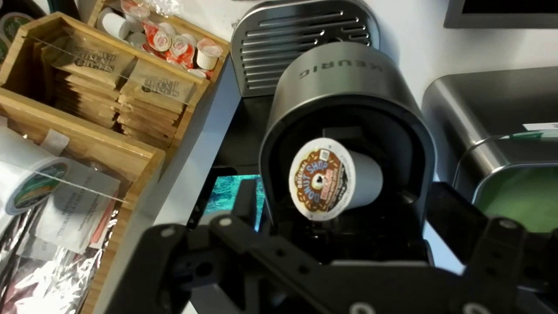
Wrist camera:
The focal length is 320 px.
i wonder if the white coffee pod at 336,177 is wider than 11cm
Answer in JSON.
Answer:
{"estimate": false}
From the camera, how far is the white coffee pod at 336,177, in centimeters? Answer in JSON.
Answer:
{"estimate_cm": 19.2}
